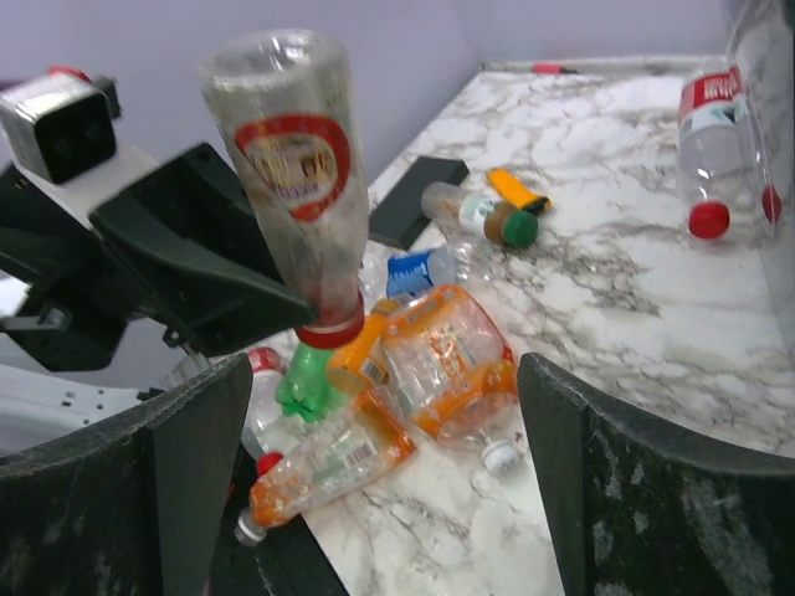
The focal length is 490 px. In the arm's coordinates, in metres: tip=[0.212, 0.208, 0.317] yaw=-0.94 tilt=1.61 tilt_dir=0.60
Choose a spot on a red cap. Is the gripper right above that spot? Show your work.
Red cap: pixel (711, 217)
Where the gripper would land: (605, 583)
Offset right in the picture ≈ 0.178 m
Offset up in the picture ≈ 0.257 m
Picture right, in the arm's axes = (cos(yaw), sin(yaw)) = (cos(-0.94), sin(-0.94)) = (0.590, -0.808)
Picture up, in the arm's axes = (-sin(yaw), cos(yaw)) = (0.808, 0.590)
Move = offset right × picture right + offset up × picture up = 0.178 × (0.590, -0.808) + 0.257 × (0.808, 0.590) = (0.313, 0.008) m
Goal = tip + move = (0.212, 0.208) + (0.313, 0.008) = (0.525, 0.216) m
Length of the move = √(0.313² + 0.008²) = 0.313 m
Lined up (within 0.02 m)? 0.313 ≥ 0.02, so no
